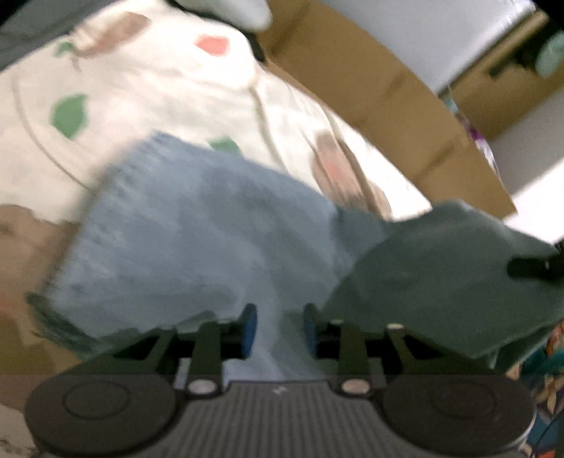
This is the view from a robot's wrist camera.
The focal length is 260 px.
<question>Can you tell how far the spot at pixel (354, 109) is from the camera?</question>
<answer>564 mm</answer>
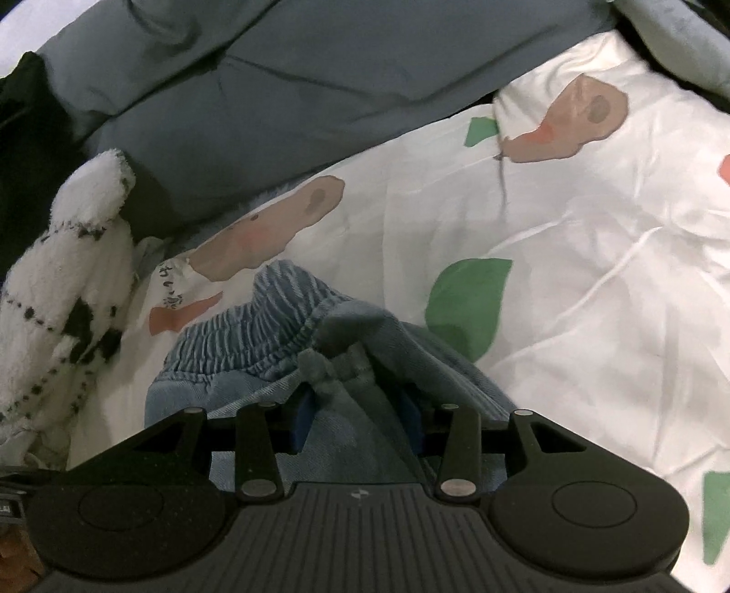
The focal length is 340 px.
<question>Can you tell how far the spot at pixel (263, 256) is from the camera?</question>
<answer>321 mm</answer>
